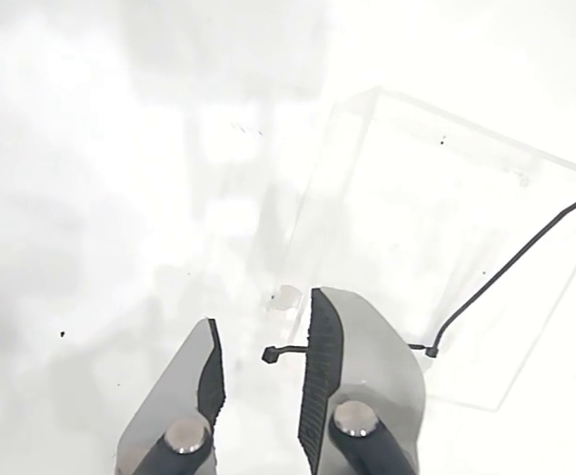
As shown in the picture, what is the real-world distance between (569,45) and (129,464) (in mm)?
206

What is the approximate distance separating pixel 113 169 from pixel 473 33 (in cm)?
14.1

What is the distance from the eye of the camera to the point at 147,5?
0.495ft

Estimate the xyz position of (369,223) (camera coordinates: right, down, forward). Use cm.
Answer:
(3.2, -0.3, 18.5)

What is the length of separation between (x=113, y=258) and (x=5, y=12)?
0.087 meters

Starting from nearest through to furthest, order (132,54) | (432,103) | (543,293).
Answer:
(132,54) < (432,103) < (543,293)

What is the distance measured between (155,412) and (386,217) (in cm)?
12.5

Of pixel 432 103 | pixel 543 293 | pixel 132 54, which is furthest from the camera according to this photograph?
pixel 543 293

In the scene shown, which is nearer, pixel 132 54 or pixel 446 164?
pixel 132 54

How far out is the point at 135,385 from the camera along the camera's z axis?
18.7 centimetres

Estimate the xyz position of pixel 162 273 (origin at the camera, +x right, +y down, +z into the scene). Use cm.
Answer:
(-5.2, 1.6, 17.6)

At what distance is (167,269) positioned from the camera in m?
0.176

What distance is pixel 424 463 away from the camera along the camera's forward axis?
22.4 centimetres

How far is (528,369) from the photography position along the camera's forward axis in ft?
0.715

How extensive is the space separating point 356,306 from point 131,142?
4.01 inches

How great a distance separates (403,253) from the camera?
19.1 centimetres

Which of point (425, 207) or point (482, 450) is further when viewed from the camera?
point (482, 450)

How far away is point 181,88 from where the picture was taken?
15.9cm

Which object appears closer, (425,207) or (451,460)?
(425,207)

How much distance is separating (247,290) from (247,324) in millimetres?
16

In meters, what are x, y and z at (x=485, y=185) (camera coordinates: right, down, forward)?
(0.081, -0.020, 0.188)

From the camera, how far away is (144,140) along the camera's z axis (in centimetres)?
16.2

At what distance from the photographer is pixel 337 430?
0.267ft
